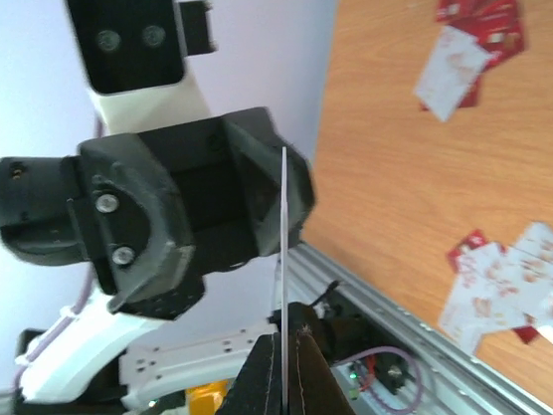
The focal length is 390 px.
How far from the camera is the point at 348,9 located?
653mm

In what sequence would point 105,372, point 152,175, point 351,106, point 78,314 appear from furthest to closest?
1. point 351,106
2. point 105,372
3. point 78,314
4. point 152,175

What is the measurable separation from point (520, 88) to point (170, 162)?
367 mm

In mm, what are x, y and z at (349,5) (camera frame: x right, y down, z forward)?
(122, -336, 651)

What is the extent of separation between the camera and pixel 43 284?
0.676 m

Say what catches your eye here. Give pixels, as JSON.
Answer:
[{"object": "card", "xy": [283, 228]}]

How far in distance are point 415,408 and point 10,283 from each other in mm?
657

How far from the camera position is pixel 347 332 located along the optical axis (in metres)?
0.548

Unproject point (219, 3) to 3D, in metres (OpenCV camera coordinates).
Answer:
(-0.099, -0.352, 0.680)

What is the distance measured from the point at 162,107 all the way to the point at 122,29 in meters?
0.035

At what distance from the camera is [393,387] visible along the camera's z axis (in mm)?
509

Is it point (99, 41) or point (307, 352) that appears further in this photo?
point (99, 41)

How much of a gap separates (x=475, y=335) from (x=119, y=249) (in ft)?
1.305

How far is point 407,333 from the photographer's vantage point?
1.676 ft

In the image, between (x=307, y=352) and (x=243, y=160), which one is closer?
(x=307, y=352)

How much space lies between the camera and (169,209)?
3.99 inches

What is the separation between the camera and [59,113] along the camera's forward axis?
1.996 feet

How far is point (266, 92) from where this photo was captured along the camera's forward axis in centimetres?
75.2
